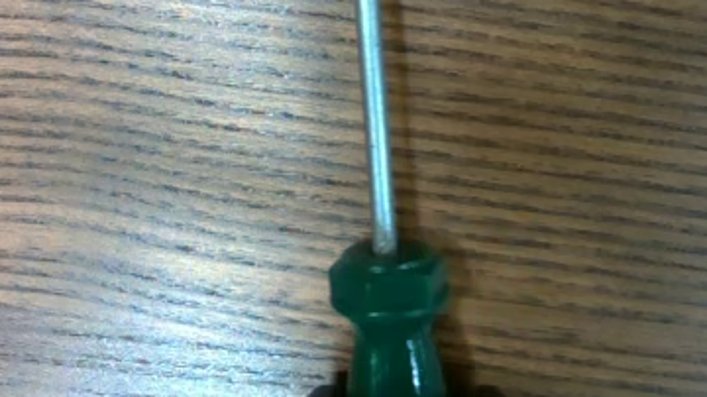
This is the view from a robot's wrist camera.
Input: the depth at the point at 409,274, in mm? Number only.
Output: 85
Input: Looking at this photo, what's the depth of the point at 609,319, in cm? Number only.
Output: 9.2
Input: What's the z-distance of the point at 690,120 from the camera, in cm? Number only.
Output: 8.3
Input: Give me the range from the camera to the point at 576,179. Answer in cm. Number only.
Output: 8.7
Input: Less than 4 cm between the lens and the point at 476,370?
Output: no
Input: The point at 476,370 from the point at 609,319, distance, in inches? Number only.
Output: 0.8
